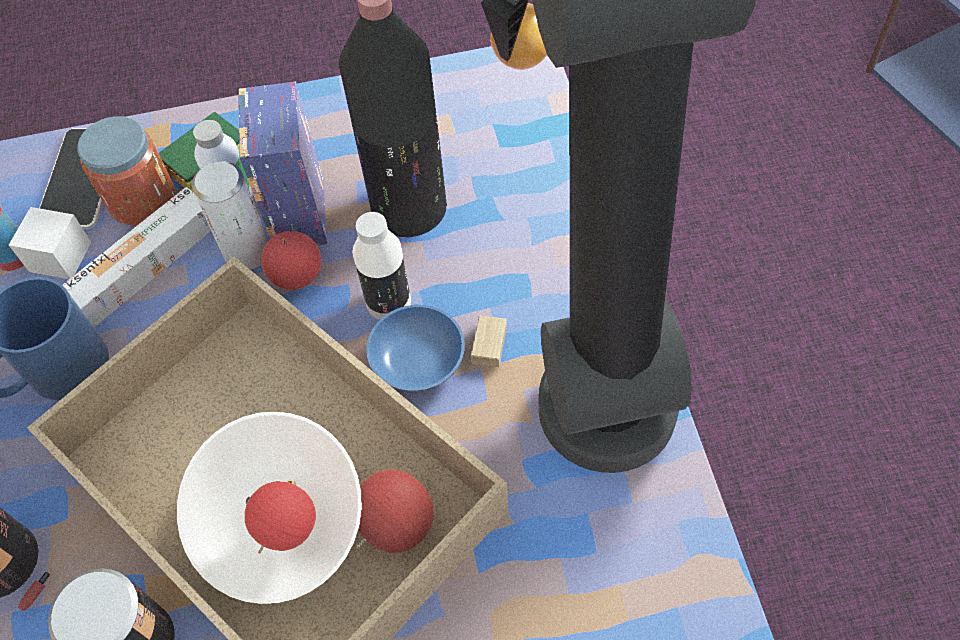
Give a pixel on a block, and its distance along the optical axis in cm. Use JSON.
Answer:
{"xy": [488, 341], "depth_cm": 105.3}

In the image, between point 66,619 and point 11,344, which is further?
point 11,344

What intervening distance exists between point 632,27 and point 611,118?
0.085 metres

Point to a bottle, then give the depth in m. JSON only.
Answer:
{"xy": [394, 119], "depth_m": 0.981}

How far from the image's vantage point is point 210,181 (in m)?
1.030

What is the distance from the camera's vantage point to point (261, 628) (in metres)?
0.926

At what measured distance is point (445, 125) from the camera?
1.232 m

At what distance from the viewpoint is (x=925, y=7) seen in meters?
2.322

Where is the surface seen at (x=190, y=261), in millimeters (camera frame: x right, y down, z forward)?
(-328, -66, 1144)

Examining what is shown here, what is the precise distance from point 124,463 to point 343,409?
0.738 feet

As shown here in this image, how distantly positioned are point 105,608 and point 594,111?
1.846ft

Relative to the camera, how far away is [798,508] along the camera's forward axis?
5.654 ft

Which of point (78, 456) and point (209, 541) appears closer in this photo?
point (209, 541)

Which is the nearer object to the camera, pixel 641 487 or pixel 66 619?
pixel 66 619

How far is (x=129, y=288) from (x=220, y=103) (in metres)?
0.290

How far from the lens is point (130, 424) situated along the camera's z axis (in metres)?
1.038

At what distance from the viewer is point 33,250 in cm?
109.8

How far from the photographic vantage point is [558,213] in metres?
1.157

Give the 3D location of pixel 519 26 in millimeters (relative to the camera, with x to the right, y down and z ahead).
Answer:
(39, -286, 984)
